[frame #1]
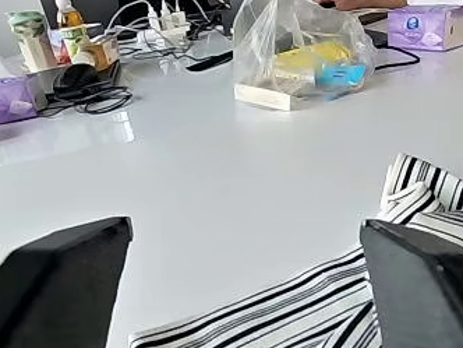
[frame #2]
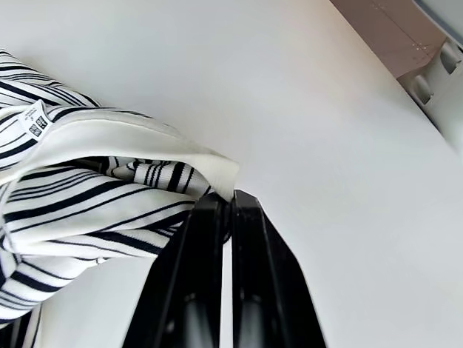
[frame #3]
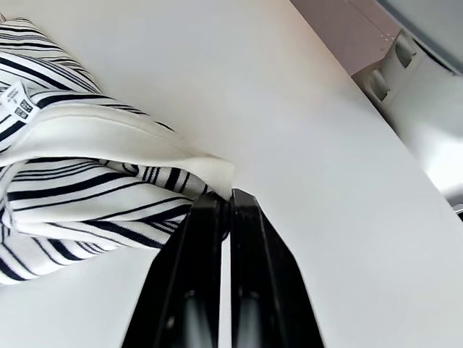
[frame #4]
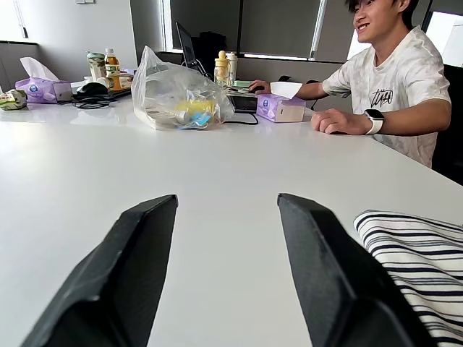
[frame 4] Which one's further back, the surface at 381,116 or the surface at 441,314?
surface at 381,116
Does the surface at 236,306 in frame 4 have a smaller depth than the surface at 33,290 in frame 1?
nope
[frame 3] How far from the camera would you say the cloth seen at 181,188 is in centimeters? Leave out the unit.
10.4
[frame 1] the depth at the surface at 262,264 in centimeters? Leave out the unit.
26.2
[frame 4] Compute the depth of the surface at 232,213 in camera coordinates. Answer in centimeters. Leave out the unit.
23.6
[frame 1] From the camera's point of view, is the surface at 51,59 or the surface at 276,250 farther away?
surface at 51,59
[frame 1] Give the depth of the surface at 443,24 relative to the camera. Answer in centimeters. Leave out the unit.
68.4
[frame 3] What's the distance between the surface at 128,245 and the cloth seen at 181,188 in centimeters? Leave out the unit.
3.4
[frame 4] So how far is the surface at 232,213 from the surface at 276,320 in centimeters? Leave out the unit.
11.4
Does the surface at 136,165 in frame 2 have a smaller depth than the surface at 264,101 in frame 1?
yep
